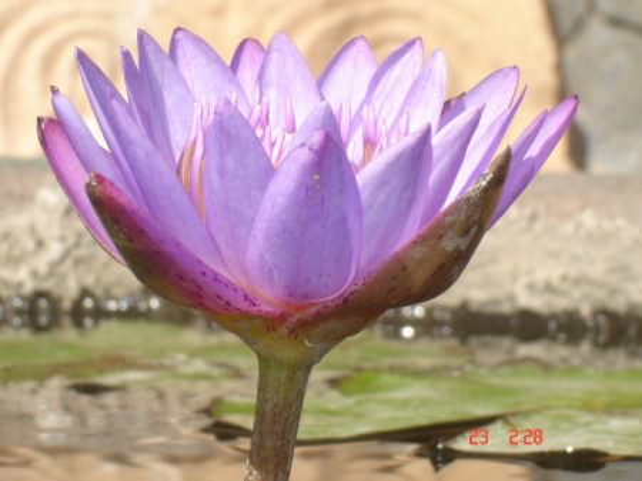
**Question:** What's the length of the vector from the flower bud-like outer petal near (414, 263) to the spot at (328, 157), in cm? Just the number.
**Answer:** 2.8

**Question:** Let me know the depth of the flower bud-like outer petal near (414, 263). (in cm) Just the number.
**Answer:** 39.2

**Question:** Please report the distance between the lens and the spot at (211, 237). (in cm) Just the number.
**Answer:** 39.3

